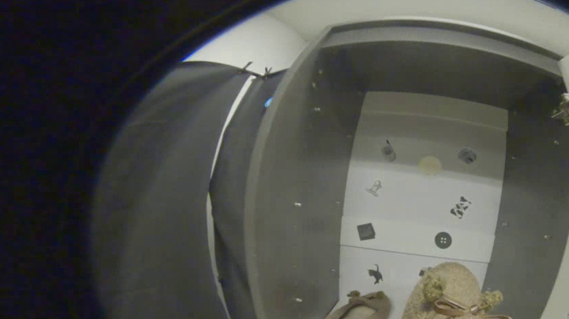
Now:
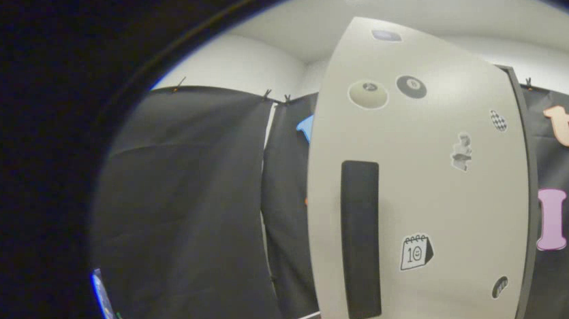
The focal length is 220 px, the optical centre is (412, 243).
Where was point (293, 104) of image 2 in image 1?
[271, 77]
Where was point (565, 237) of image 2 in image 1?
hidden
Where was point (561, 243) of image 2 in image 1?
hidden
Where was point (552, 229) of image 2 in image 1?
hidden
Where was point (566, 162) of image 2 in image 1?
out of view
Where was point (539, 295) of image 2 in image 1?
out of view
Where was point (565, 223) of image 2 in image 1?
hidden
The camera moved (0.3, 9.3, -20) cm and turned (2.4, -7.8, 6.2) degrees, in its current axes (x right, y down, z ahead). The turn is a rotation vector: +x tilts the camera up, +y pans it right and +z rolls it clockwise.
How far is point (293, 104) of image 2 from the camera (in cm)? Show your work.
Same point in image 1: (271, 77)
Lens distortion: too large to triangulate
Depth by eye ≈ 79.3 cm
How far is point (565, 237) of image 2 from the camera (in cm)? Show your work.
Same point in image 1: hidden, so can't triangulate
Depth by eye ≈ 79.8 cm
